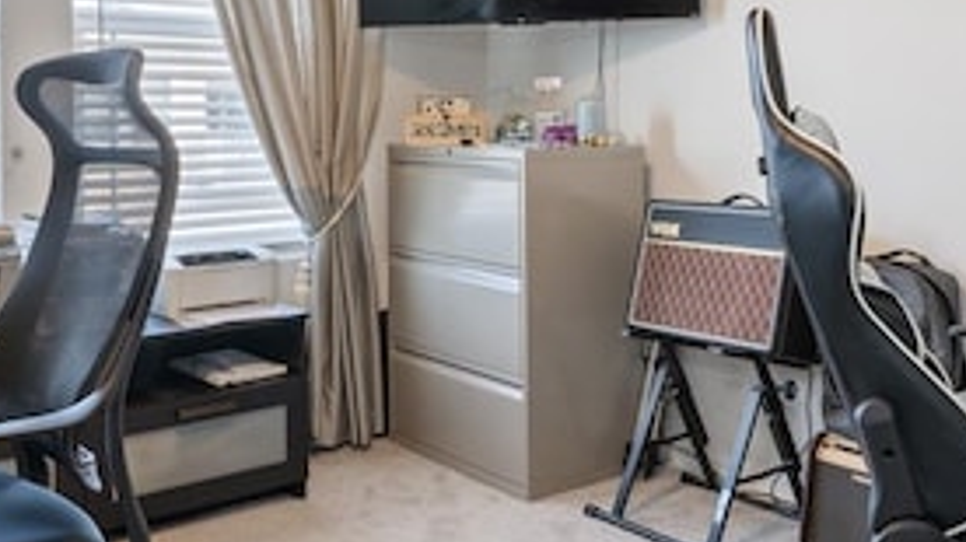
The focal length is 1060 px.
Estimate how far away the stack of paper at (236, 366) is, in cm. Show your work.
Edges: (172, 365), (287, 371)
Actual span ≈ 35.2 cm
Apparent span = √((287 − 172)² + (371 − 365)²) = 115 px
Distance = focal length × actual span ÷ apparent span = 1060 × 35.2 ÷ 115 = 324.5 cm
